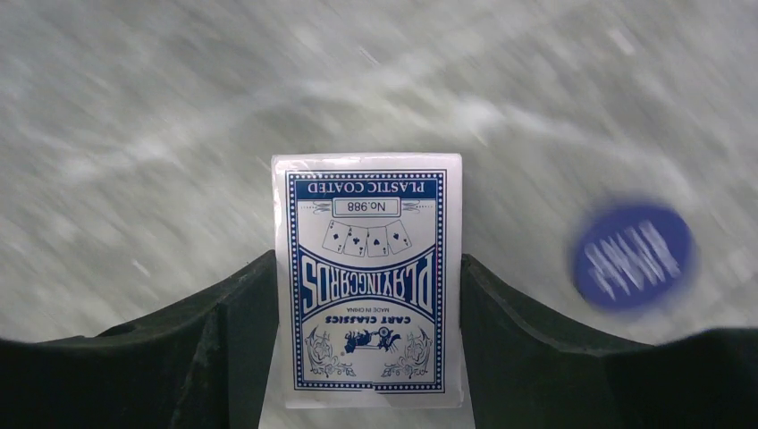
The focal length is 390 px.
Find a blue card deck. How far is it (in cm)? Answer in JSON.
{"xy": [366, 206], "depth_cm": 12.9}
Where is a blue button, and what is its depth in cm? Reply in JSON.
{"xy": [635, 252], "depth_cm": 15.2}
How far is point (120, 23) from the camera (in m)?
0.147
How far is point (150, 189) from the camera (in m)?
0.155
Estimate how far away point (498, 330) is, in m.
0.091
